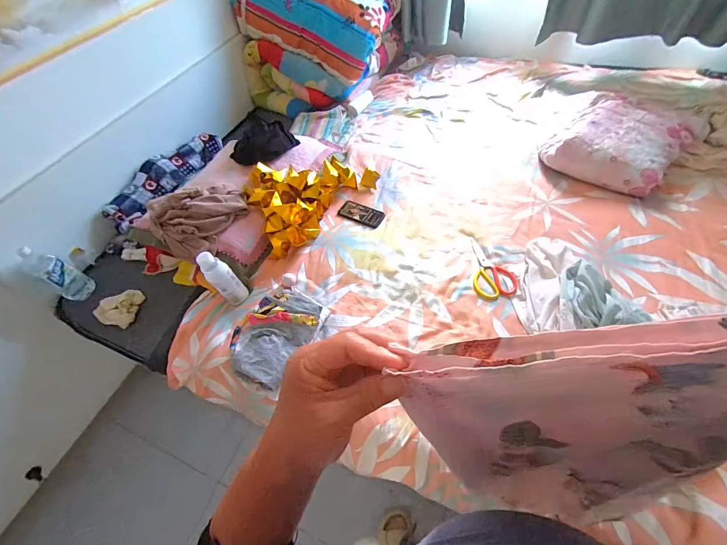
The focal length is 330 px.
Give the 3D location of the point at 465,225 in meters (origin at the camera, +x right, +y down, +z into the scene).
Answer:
(0.326, -0.151, 1.053)

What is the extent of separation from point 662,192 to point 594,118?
0.328m

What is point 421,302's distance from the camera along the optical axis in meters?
0.896

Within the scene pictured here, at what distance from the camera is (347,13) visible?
130.6 cm

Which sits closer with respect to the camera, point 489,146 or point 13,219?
point 13,219

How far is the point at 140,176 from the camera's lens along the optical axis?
1142 mm

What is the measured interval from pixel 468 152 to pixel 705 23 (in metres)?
1.137

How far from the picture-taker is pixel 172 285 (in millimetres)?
1028

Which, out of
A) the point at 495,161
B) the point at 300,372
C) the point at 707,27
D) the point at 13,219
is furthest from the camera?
the point at 707,27

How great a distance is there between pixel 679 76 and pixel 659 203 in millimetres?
933

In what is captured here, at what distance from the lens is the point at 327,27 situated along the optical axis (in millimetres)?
1339

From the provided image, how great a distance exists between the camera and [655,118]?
3.726 ft

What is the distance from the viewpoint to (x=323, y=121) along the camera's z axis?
4.637 ft

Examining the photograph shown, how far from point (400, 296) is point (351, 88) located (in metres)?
1.035

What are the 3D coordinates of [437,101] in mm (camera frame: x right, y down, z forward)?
(326, -759, 1454)

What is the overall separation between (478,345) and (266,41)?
5.392 feet

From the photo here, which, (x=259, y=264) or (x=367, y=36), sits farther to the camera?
(x=367, y=36)

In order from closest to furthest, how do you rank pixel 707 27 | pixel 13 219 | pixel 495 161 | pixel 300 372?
pixel 300 372
pixel 13 219
pixel 495 161
pixel 707 27

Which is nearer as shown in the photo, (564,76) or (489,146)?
(489,146)

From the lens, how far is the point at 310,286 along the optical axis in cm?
95.3

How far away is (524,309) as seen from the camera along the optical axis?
0.845m

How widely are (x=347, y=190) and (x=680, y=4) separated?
156.7 centimetres

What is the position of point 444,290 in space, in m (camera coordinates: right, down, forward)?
(0.227, 0.050, 0.918)
